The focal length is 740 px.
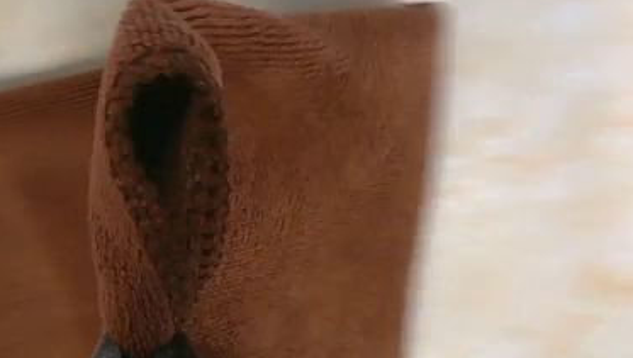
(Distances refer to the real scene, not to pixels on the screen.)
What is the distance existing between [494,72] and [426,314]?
8.0cm

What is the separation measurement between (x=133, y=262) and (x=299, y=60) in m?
0.076

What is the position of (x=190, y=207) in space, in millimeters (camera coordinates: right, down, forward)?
(-23, 5, 129)

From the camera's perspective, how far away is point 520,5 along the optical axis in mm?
217

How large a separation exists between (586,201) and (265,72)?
4.74 inches

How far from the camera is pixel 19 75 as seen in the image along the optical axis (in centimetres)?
19.3

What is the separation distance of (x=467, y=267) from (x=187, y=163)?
0.140 m

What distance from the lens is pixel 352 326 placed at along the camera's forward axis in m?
0.228

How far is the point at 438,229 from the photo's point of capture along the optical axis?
0.779 feet

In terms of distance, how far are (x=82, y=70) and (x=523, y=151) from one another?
13.1 centimetres

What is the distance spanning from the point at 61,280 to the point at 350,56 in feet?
0.356

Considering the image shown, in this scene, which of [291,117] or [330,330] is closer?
[291,117]

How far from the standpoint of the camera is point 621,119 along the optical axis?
236mm

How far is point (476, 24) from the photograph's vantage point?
21.6cm

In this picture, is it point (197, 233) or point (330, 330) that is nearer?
point (197, 233)

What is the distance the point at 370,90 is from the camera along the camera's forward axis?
20.2 centimetres

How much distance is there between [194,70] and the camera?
122mm

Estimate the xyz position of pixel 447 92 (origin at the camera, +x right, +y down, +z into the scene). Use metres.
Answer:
(0.035, -0.024, 0.221)

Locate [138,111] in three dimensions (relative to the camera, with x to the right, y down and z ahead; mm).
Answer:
(-31, -12, 125)

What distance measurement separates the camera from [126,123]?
0.403ft

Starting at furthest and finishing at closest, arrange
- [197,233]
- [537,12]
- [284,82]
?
[537,12], [284,82], [197,233]

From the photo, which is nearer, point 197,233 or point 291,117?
point 197,233

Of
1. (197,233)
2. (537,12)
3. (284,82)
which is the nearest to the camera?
(197,233)
